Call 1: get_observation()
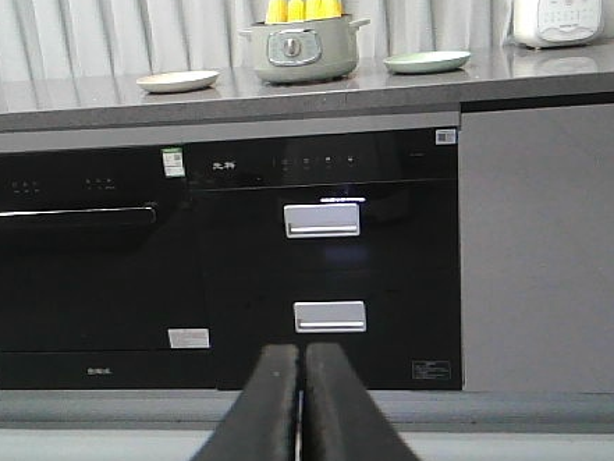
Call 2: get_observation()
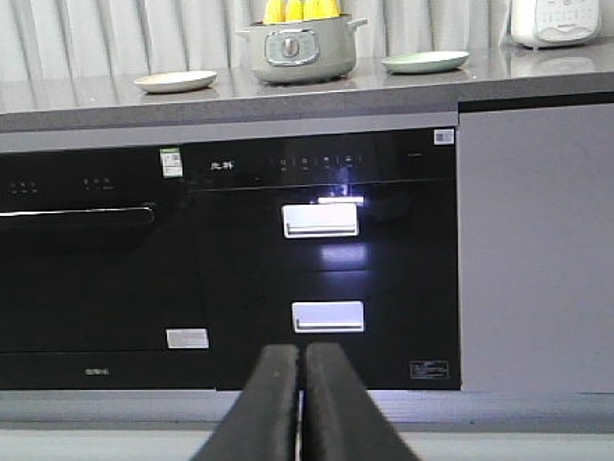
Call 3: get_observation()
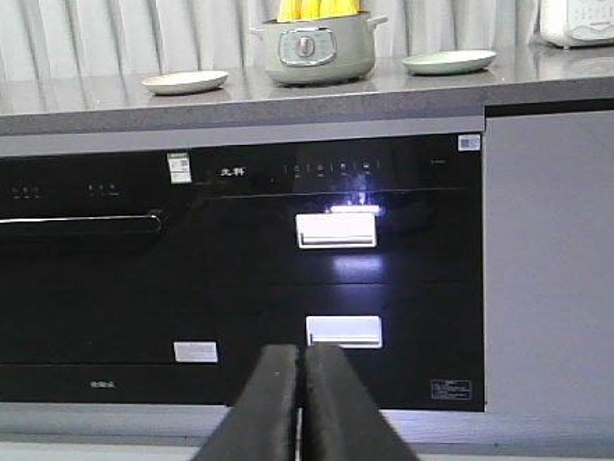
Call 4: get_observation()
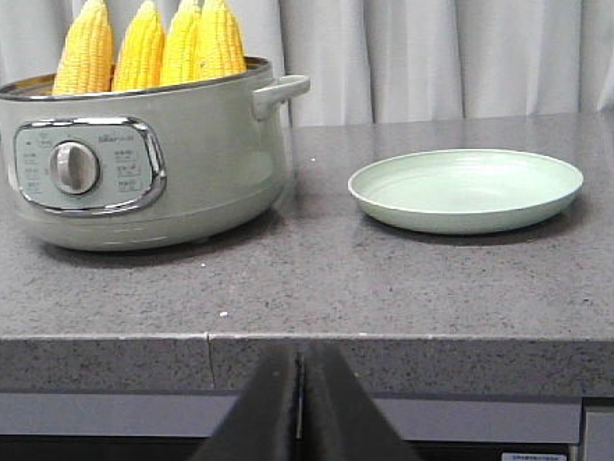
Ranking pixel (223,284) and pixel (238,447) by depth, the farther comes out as pixel (223,284).
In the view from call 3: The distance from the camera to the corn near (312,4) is 1.54 metres.
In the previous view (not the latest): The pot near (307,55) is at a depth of 1.38 metres.
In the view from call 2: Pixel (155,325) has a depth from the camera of 1.65 metres.
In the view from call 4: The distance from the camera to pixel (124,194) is 0.51 metres.
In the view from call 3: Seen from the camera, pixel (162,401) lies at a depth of 1.64 metres.
